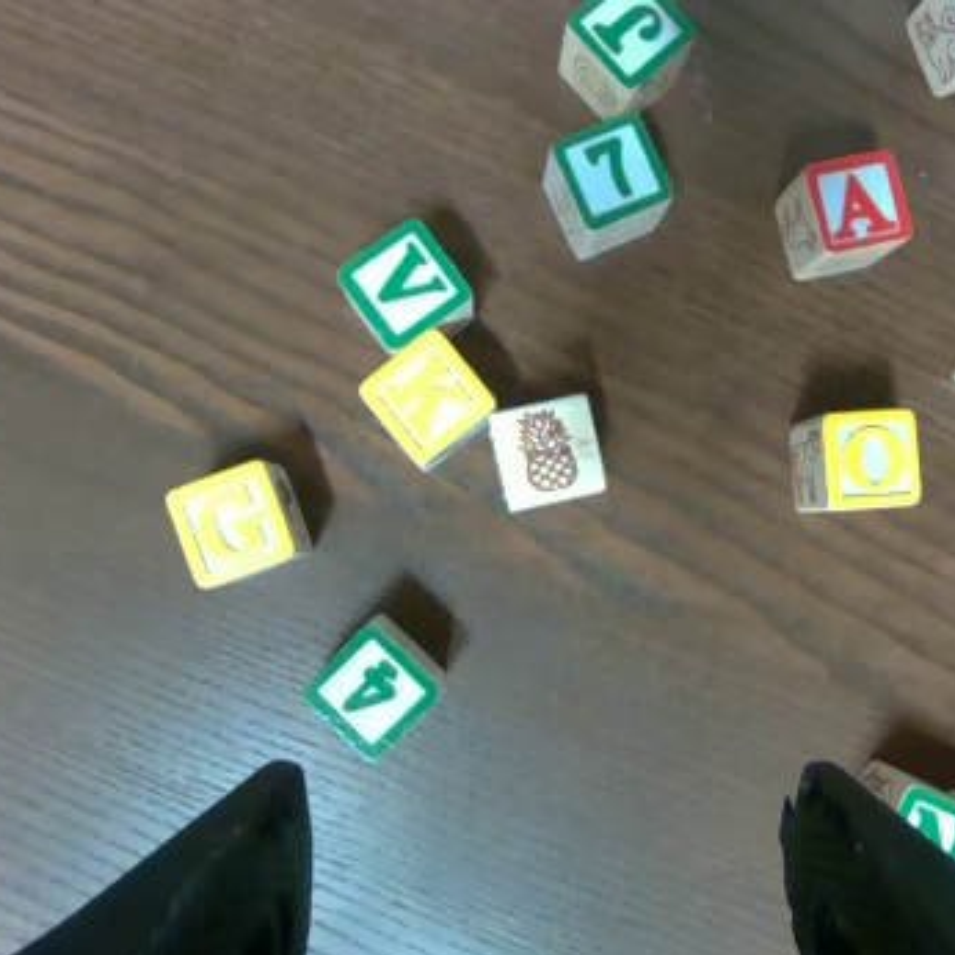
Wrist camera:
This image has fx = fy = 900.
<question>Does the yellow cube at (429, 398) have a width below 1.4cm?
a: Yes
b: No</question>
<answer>b</answer>
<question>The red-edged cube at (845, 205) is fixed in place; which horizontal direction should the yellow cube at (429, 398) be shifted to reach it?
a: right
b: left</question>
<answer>a</answer>
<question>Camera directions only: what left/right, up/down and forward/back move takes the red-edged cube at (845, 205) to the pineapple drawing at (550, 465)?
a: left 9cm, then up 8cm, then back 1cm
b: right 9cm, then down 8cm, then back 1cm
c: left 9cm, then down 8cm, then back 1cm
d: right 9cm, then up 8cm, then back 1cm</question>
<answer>c</answer>
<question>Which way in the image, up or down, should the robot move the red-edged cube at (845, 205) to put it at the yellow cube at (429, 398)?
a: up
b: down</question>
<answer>b</answer>
